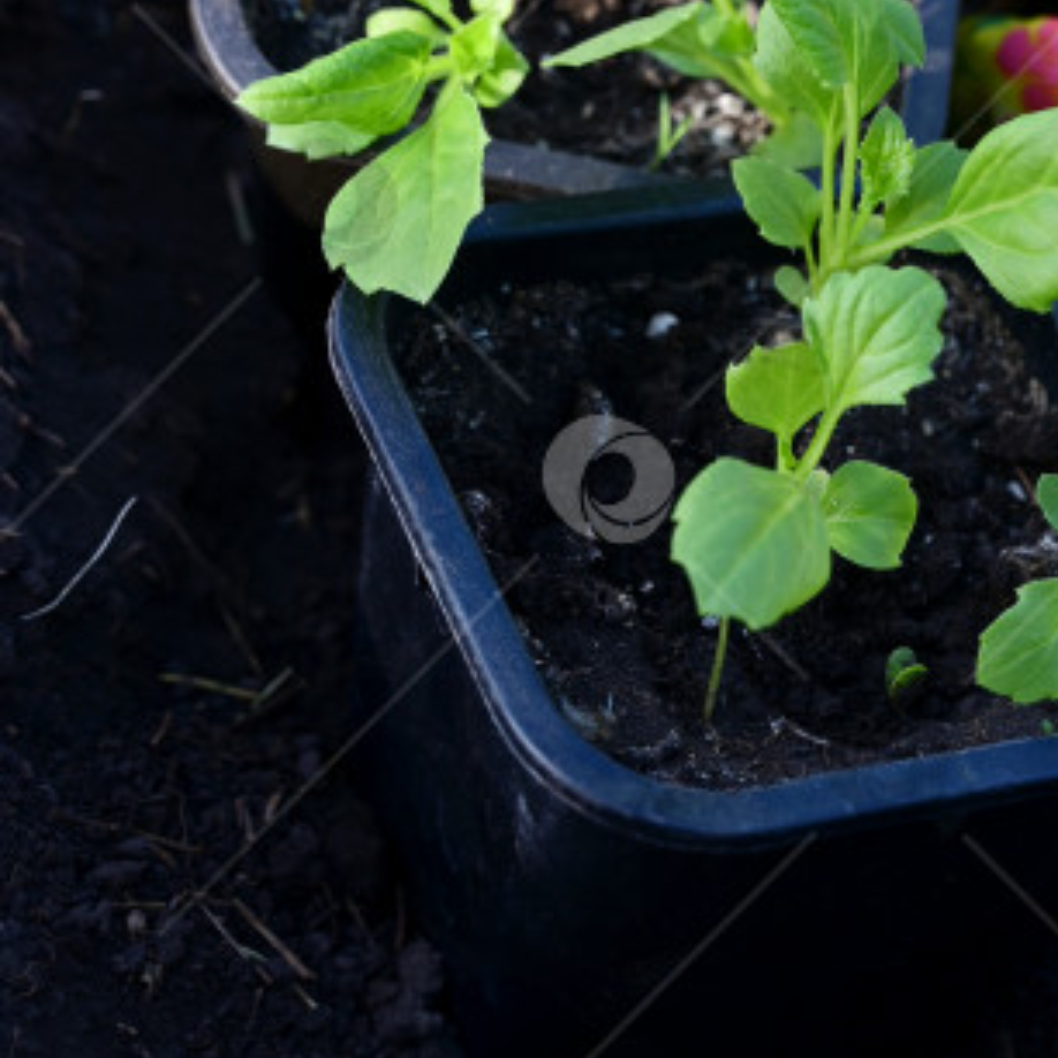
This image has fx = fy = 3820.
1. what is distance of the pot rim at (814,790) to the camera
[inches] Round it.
17 inches.
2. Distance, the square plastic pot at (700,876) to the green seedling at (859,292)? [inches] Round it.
3 inches.
